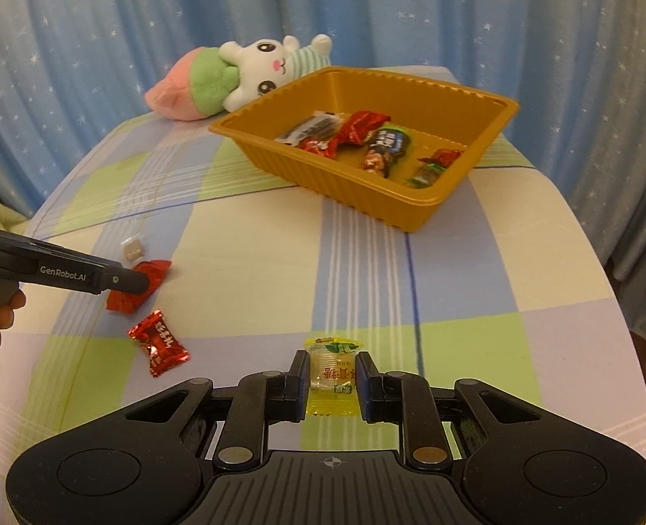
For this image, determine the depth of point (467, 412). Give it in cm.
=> Its depth is about 7.1 cm.
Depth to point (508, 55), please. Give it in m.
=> Close to 0.608 m.
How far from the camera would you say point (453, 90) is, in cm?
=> I'd say 31.4 cm.
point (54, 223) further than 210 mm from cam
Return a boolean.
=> True
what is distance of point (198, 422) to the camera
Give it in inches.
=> 2.9 in or so.
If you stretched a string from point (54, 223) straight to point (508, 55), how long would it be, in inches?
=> Best guess: 40.4 in.
